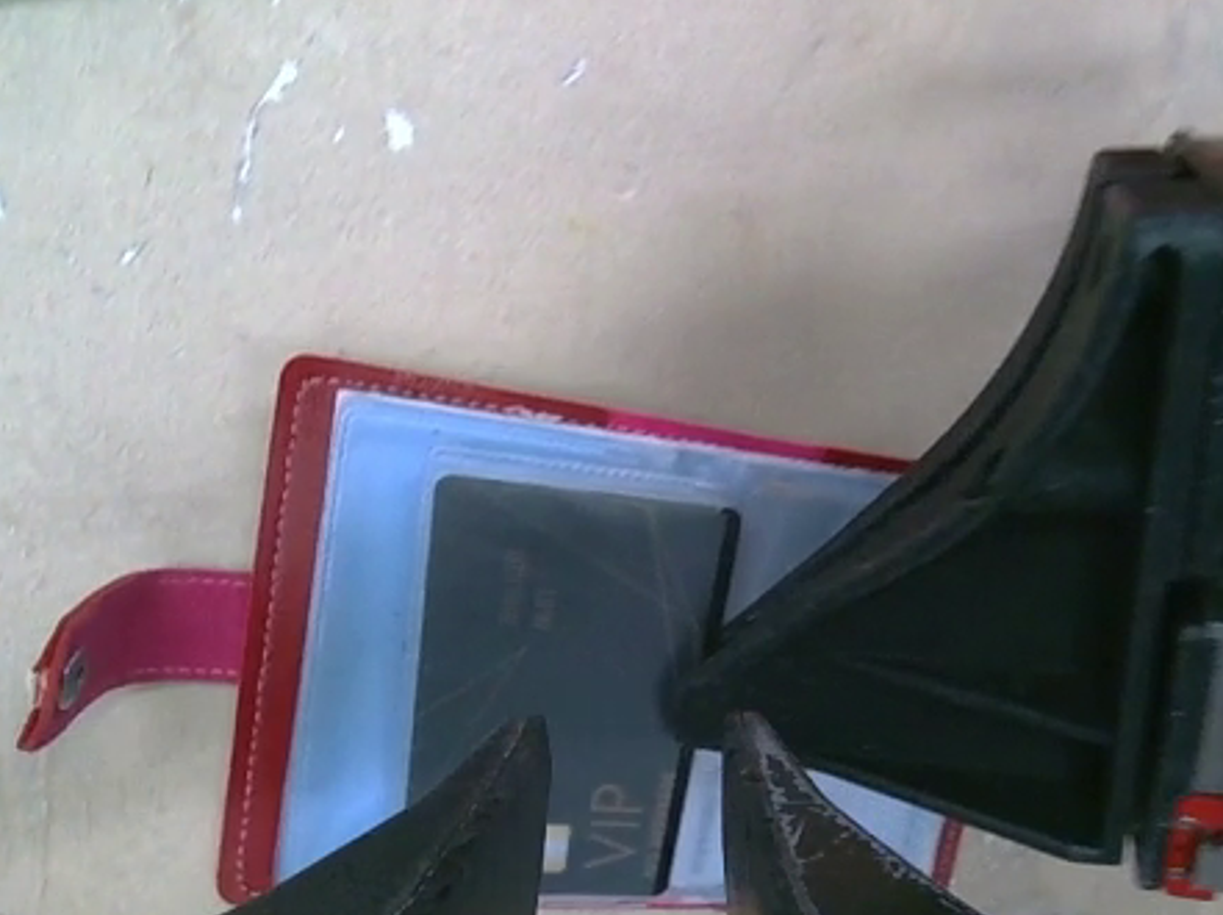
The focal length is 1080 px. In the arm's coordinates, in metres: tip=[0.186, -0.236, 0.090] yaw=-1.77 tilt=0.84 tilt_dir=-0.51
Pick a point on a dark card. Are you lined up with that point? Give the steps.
Dark card: at (572, 600)
Where the gripper would land if lowered straight down: (550, 680)
Offset right in the picture ≈ 0.003 m
Offset up in the picture ≈ 0.015 m
Picture right, in the arm's axes = (cos(yaw), sin(yaw)) = (cos(-1.77), sin(-1.77)) = (-0.198, -0.980)
Picture up, in the arm's axes = (-sin(yaw), cos(yaw)) = (0.980, -0.198)
Move = offset right * picture right + offset up * picture up = 0.003 * (-0.198, -0.980) + 0.015 * (0.980, -0.198) = (0.014, -0.006) m
Target = tip + move = (0.186, -0.236) + (0.014, -0.006) = (0.200, -0.242) m
Length of the move = sqrt(0.014^2 + (-0.006)^2) = 0.015 m
Lined up (within 0.02 m)? 0.015 < 0.02, so yes
